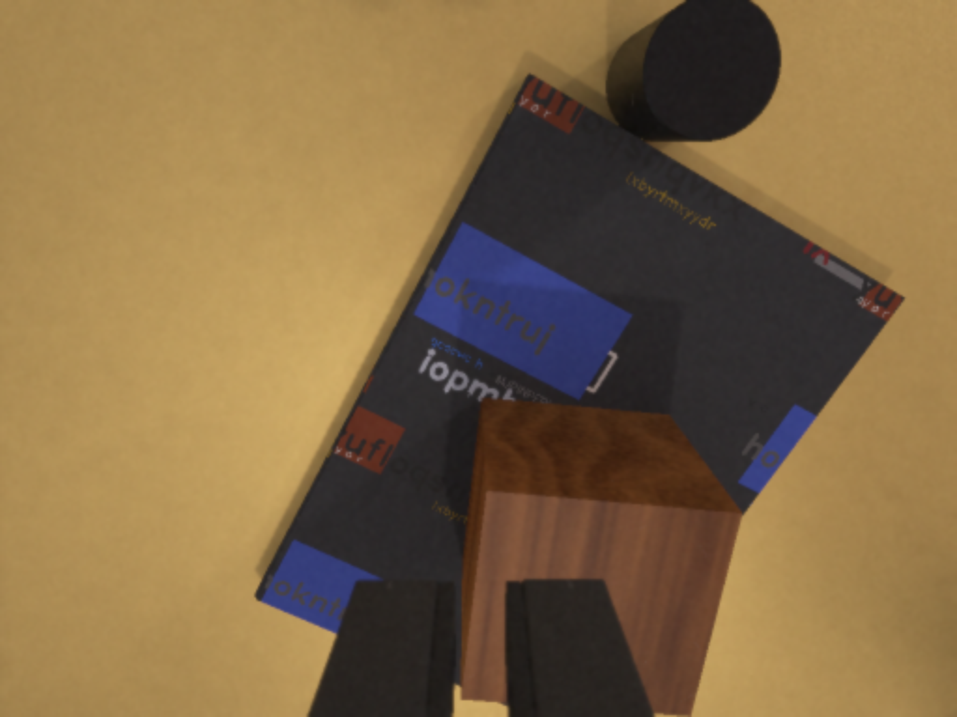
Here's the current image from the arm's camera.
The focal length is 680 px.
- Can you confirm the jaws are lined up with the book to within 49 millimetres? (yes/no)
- yes
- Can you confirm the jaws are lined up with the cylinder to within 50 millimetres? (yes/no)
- no
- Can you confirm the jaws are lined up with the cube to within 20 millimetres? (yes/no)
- no
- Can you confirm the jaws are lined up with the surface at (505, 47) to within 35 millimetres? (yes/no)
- no
